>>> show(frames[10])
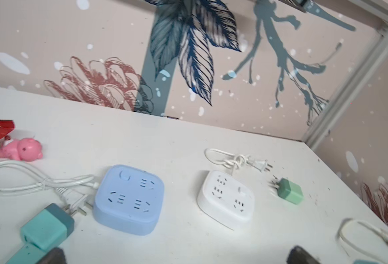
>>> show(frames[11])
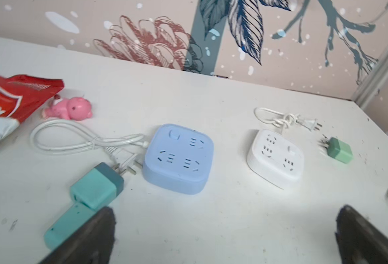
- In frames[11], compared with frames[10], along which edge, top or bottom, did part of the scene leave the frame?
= top
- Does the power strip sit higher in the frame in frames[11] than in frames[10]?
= yes
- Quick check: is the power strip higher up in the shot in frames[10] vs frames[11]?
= no
